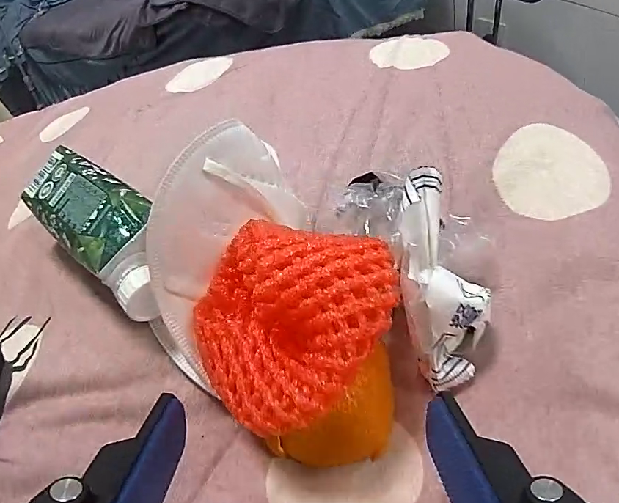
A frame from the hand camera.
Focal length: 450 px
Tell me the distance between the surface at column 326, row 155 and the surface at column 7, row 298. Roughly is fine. 24cm
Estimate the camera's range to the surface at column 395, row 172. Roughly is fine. 25cm
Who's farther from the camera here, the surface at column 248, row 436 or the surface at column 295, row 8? The surface at column 295, row 8
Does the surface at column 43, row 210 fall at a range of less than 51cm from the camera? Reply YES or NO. YES
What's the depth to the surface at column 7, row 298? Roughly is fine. 26cm
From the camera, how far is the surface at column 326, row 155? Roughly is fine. 28cm
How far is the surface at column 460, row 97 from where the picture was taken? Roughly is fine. 28cm
